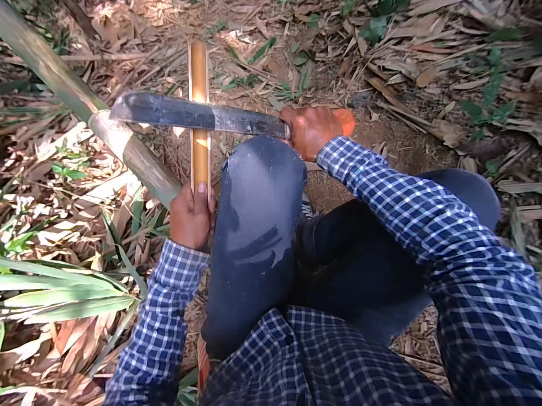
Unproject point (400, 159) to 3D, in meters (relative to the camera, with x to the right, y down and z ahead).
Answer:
(0.464, -0.157, 0.829)

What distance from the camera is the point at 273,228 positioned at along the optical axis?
34.3 centimetres

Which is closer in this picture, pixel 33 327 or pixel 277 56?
pixel 33 327

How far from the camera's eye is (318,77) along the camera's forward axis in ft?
3.859

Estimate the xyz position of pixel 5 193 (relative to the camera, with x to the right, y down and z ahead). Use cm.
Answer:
(-91.2, -3.1, 79.5)

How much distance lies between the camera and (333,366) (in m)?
0.281

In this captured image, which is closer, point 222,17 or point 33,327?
point 33,327

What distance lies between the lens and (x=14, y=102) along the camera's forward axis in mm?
1423

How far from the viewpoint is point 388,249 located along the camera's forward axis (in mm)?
388

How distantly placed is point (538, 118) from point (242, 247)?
89.6 centimetres

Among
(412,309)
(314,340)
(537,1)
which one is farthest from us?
(537,1)

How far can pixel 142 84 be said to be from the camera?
1276 mm

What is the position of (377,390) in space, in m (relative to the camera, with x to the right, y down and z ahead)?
(0.103, 0.181, 0.224)

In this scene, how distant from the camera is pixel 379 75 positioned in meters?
0.922

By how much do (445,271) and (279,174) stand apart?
22.9cm

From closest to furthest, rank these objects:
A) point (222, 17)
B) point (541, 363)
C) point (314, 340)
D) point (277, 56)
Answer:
point (541, 363), point (314, 340), point (277, 56), point (222, 17)

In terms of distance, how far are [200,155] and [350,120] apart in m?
0.280

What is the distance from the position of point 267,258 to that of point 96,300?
52.7 cm

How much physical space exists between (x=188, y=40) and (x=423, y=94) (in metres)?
1.628

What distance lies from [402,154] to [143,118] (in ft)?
2.693

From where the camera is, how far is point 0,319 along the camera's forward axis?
0.540 metres

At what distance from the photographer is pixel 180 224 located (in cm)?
34.7

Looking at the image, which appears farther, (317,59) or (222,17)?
(222,17)
